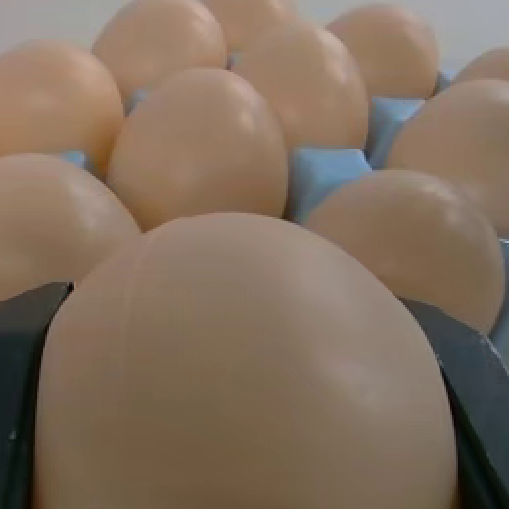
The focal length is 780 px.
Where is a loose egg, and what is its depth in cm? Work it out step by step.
Position in the image: (241, 457)
Edge pixels: (36, 470), (457, 470)
Apparent size = 457 − 36 = 421 px
True size ≈ 3.4 cm
Distance from the camera = focal length × true size / apparent size = 780 × 3.4 / 421 = 6.3 cm
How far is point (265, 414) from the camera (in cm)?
6.1
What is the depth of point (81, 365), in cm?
6.6
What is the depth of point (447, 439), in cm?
6.4
